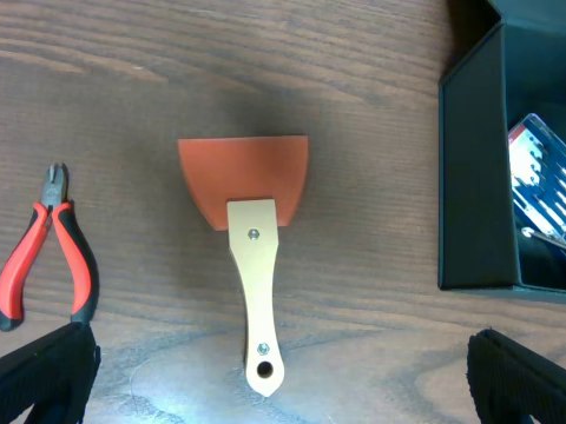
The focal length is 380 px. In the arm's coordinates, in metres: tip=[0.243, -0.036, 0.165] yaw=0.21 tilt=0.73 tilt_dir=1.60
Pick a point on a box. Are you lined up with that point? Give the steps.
Box: pixel (560, 64)
Spot straight below the gripper: (243, 327)
Offset right in the image ≈ 0.233 m
Offset up in the image ≈ 0.194 m
Image right, in the arm's axes = (cos(yaw), sin(yaw)) = (cos(0.21), sin(0.21)) = (0.978, 0.208)
Image up, in the arm's axes = (-sin(yaw), cos(yaw)) = (-0.208, 0.978)
Move = offset right × image right + offset up × image up = 0.233 × (0.978, 0.208) + 0.194 × (-0.208, 0.978) = (0.188, 0.238) m
Goal = tip + move = (0.243, -0.036) + (0.188, 0.238) = (0.431, 0.202) m
Distance to move = √(0.188² + 0.238²) = 0.303 m
Lined up (within 0.02 m)? 0.303 ≥ 0.02, so no
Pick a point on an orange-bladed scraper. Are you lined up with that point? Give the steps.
Orange-bladed scraper: pixel (243, 171)
Spot straight below the gripper: (243, 327)
Offset right in the image ≈ -0.003 m
Offset up in the image ≈ 0.109 m
Image right, in the arm's axes = (cos(yaw), sin(yaw)) = (cos(0.21), sin(0.21)) = (0.978, 0.208)
Image up, in the arm's axes = (-sin(yaw), cos(yaw)) = (-0.208, 0.978)
Move = offset right × image right + offset up × image up = -0.003 × (0.978, 0.208) + 0.109 × (-0.208, 0.978) = (-0.026, 0.106) m
Goal = tip + move = (0.243, -0.036) + (-0.026, 0.106) = (0.217, 0.070) m
Distance to move = √((-0.026)² + 0.106²) = 0.109 m
Lined up (within 0.02 m)? 0.109 ≥ 0.02, so no
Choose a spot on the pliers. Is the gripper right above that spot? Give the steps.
Pliers: pixel (54, 206)
Spot straight below the gripper: (243, 327)
Offset right in the image ≈ -0.128 m
Offset up in the image ≈ 0.076 m
Image right, in the arm's axes = (cos(yaw), sin(yaw)) = (cos(0.21), sin(0.21)) = (0.978, 0.208)
Image up, in the arm's axes = (-sin(yaw), cos(yaw)) = (-0.208, 0.978)
Move = offset right × image right + offset up × image up = -0.128 × (0.978, 0.208) + 0.076 × (-0.208, 0.978) = (-0.141, 0.048) m
Goal = tip + move = (0.243, -0.036) + (-0.141, 0.048) = (0.102, 0.012) m
Distance to move = √((-0.141)² + 0.048²) = 0.149 m
Lined up (within 0.02 m)? 0.149 ≥ 0.02, so no
